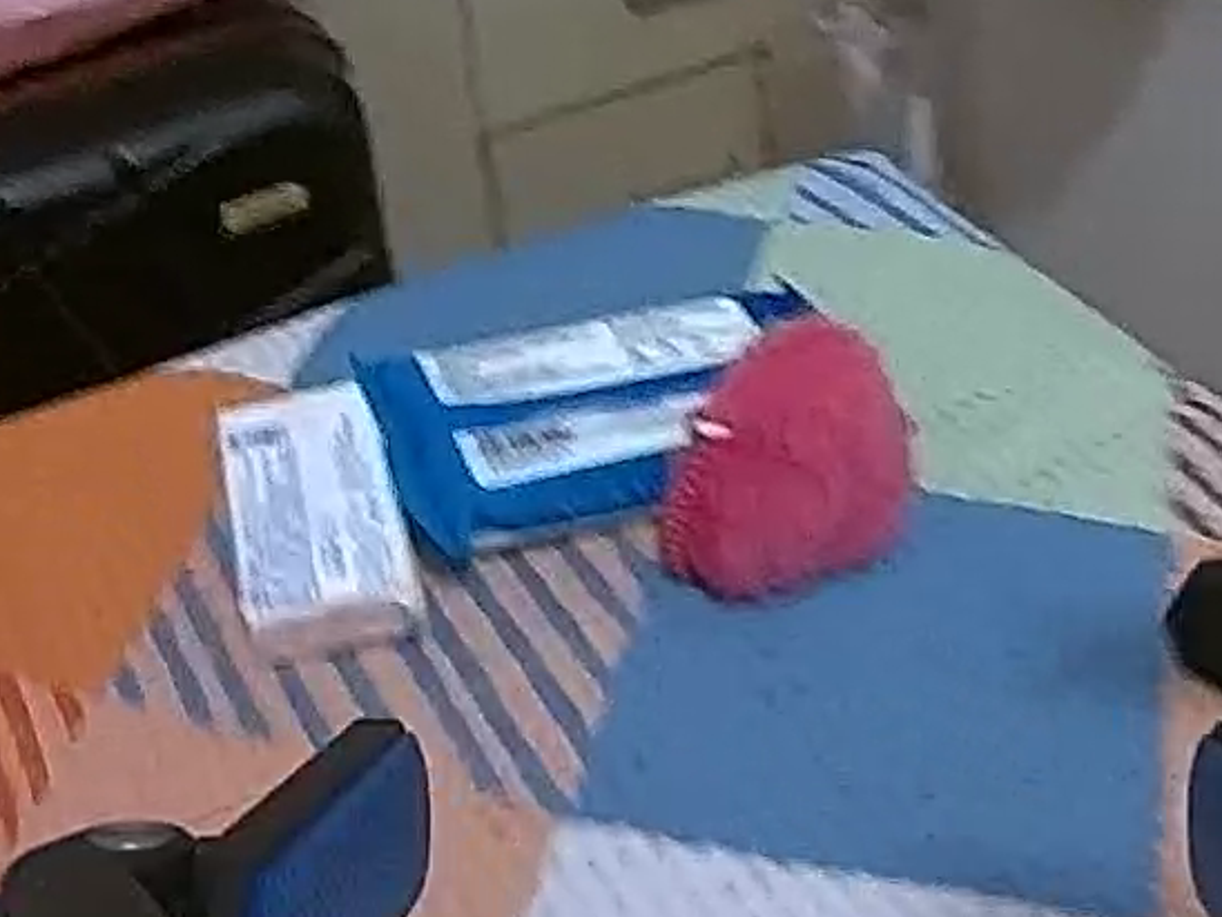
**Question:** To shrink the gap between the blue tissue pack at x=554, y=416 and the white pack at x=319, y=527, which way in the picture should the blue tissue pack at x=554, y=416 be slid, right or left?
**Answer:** left

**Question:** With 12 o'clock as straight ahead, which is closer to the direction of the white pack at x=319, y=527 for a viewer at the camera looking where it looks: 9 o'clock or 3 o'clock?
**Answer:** 9 o'clock

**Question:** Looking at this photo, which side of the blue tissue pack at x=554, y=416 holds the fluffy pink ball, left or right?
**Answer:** right

